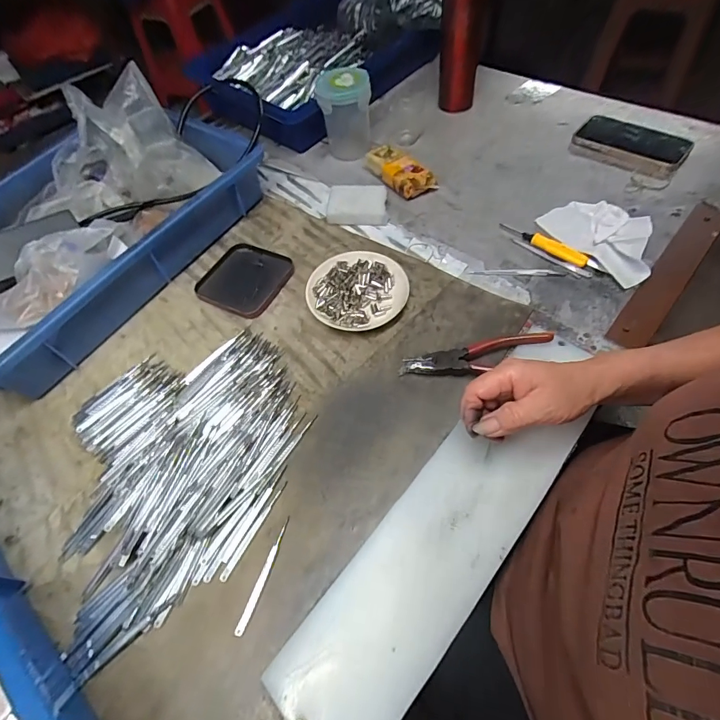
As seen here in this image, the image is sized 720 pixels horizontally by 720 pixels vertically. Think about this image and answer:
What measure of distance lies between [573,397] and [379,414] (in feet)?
0.592

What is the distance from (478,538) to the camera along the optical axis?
0.339 meters

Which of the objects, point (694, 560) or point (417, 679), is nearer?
point (694, 560)

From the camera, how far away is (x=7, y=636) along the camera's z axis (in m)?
0.288

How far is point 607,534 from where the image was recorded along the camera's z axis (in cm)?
27.0

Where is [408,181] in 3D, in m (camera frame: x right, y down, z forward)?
(0.066, -0.245, 0.568)

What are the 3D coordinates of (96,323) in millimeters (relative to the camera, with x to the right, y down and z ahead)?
(-303, -42, 477)

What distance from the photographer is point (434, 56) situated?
710 mm

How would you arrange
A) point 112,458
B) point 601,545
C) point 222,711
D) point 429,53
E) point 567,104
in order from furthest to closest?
1. point 429,53
2. point 567,104
3. point 112,458
4. point 222,711
5. point 601,545

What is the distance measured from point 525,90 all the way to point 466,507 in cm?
68.4

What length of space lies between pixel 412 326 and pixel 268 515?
0.815ft

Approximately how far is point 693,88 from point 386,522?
148.2cm

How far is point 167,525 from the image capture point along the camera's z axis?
1.182 feet

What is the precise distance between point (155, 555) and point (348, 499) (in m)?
0.169

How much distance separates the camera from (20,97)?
1.764 metres

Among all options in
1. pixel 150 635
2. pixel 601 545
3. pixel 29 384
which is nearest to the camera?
pixel 601 545

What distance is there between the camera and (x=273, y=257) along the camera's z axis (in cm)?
54.5

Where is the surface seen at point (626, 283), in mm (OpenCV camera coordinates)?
(295, -84, 457)

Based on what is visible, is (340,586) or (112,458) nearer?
(340,586)

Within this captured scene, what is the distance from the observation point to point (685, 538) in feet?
0.709

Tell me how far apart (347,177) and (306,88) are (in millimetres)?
151

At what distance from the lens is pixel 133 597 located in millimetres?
339

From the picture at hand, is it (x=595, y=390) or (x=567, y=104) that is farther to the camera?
(x=567, y=104)
